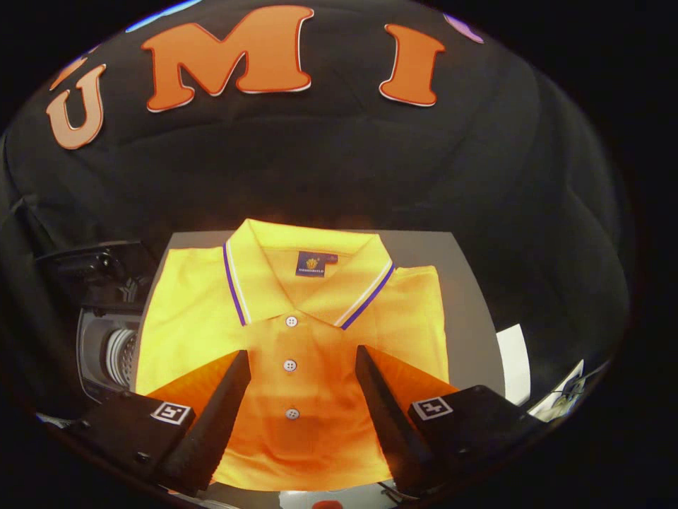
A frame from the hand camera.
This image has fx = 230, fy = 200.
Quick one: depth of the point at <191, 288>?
I'd say 20.1 centimetres.
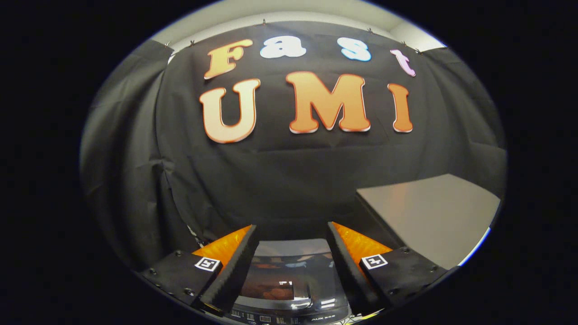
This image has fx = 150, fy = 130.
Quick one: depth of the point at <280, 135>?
I'd say 60.2 centimetres.
